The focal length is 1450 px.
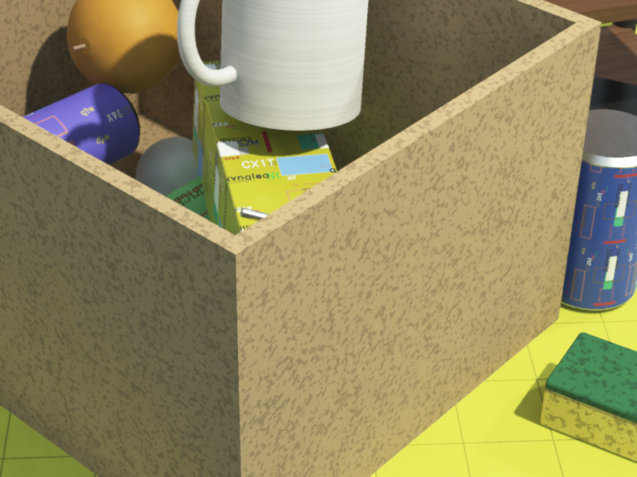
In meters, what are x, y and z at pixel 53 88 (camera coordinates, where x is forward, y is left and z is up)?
(1.072, 0.195, 0.111)

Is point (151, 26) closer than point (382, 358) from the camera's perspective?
No

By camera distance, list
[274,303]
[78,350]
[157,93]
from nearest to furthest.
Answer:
[274,303]
[78,350]
[157,93]

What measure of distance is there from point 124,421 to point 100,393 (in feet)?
0.067

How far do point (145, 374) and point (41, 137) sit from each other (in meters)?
0.132

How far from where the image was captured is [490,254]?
0.844m

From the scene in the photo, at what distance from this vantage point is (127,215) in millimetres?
694

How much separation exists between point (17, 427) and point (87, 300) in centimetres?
15.3

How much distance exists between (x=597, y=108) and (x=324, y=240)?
19.75 inches

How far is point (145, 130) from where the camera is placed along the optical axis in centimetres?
113.6

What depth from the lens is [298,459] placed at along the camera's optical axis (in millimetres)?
769

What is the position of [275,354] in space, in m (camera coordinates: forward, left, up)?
(0.708, 0.021, -0.057)

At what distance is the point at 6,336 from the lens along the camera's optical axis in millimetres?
839

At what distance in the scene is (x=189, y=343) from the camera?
27.86 inches

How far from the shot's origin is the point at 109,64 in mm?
979

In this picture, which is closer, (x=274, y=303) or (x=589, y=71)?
(x=274, y=303)

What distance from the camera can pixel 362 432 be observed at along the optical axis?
81.2 centimetres
